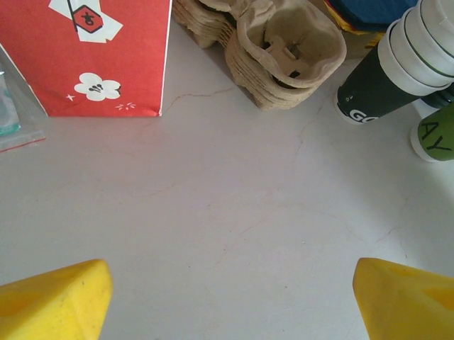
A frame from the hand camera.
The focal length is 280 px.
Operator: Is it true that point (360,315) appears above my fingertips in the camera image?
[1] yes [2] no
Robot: 2
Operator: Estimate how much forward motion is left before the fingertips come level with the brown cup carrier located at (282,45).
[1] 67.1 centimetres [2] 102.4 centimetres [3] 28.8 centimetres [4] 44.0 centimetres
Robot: 3
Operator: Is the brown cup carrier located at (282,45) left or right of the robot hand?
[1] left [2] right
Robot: 2
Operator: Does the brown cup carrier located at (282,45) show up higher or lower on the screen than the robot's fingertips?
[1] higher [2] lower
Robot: 1
